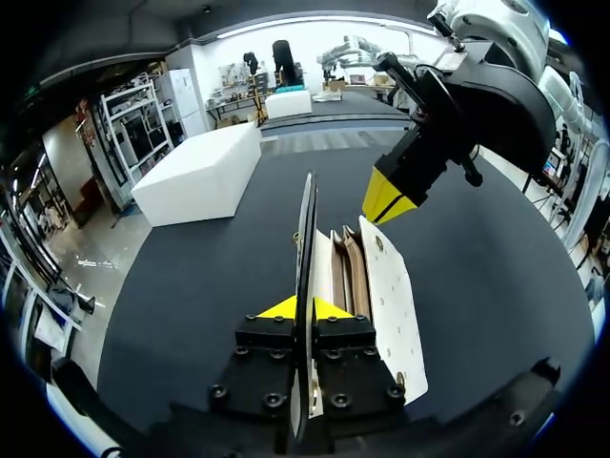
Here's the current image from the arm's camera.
Taking the surface at [452, 362] as the closer one, how much farther is the surface at [156, 182]? In m, please. Number only.
0.23

Which is at less depth: the surface at [350, 85] or the surface at [213, 182]?
surface at [213, 182]

Is the distance from the camera to the surface at [249, 112] smaller than the distance from the camera to the surface at [163, 114]?
no

What's the distance to the surface at [305, 61] from the camera position? In m, please. Number only.
3.87

Between the surface at [350, 85] and the surface at [452, 362], what's the distance? In m, please. Number only.
5.35

how far is the surface at [156, 182] from the surface at [249, 112] in real life
In m, please. Number only.
5.23

How far is the surface at [213, 182] located from the surface at [305, 61]? In m, please. Number only.
5.39

